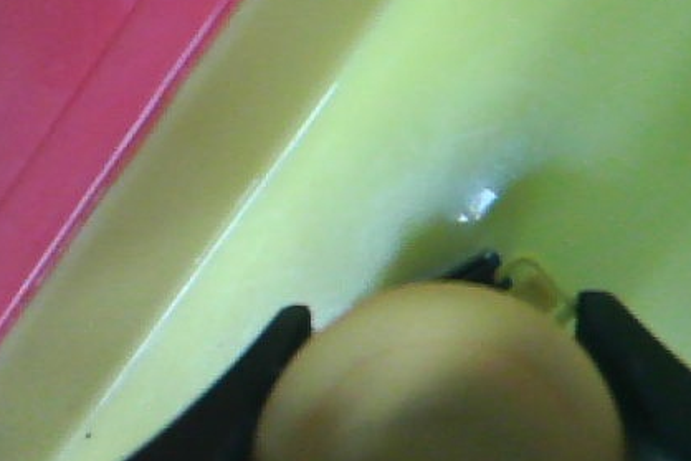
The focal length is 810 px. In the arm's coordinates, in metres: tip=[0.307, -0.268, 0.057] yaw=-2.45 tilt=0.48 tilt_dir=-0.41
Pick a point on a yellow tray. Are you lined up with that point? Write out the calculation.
Yellow tray: pixel (619, 23)
Where the gripper would land: (452, 362)
Gap right in the picture ≈ 0.025 m
Gap up in the picture ≈ 0.054 m
Picture right, in the arm's axes = (cos(yaw), sin(yaw)) = (cos(-2.45), sin(-2.45)) = (-0.770, -0.638)
Picture up, in the arm's axes = (-sin(yaw), cos(yaw)) = (0.638, -0.770)
Move = gap right · picture right + gap up · picture up = 0.025 · (-0.770, -0.638) + 0.054 · (0.638, -0.770) = (0.015, -0.058) m
New position = tip + move = (0.307, -0.268) + (0.015, -0.058) = (0.322, -0.326) m
Distance to move = √(0.015² + (-0.058)²) = 0.060 m
Lined up (within 0.02 m)? 0.060 ≥ 0.02, so no
